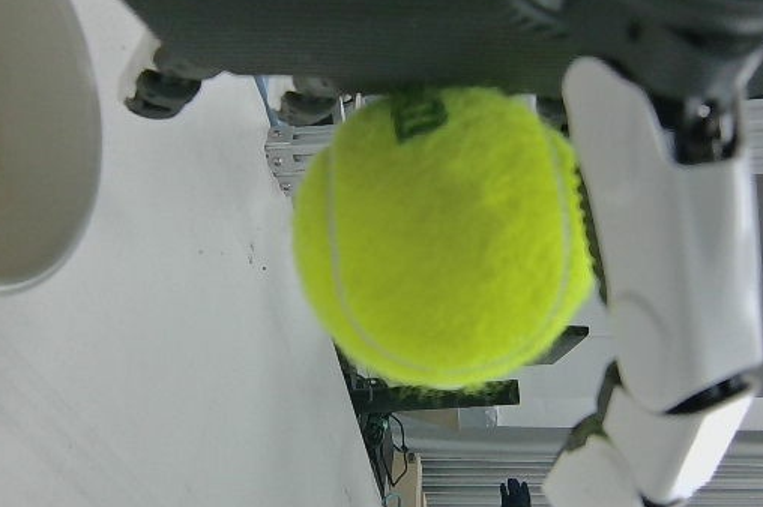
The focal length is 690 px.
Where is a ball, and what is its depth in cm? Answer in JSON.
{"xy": [443, 240], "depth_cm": 11.1}
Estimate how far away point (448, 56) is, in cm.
9.8
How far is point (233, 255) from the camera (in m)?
0.55
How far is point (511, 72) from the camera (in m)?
0.10
